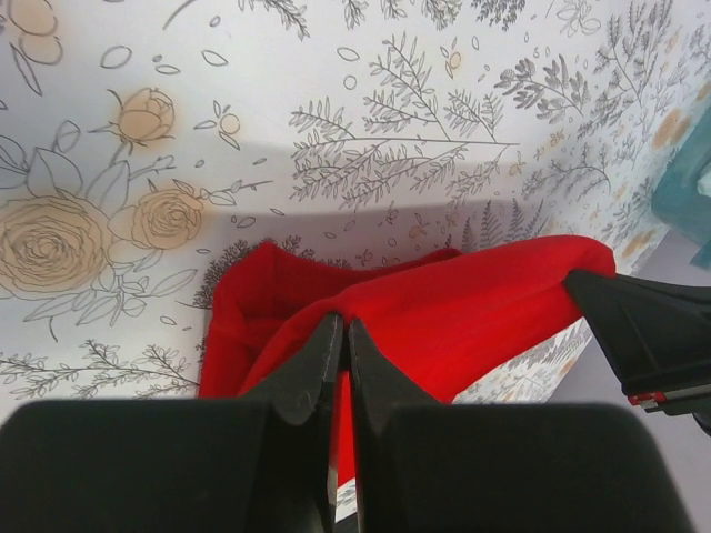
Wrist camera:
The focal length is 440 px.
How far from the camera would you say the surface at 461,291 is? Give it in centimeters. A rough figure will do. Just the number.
22
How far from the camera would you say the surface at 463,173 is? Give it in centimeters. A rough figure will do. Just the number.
26
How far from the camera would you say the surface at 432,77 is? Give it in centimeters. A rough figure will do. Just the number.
21
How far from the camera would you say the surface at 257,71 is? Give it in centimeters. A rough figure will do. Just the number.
16
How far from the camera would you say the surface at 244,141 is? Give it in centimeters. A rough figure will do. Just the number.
17
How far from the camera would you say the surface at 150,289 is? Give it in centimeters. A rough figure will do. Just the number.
18
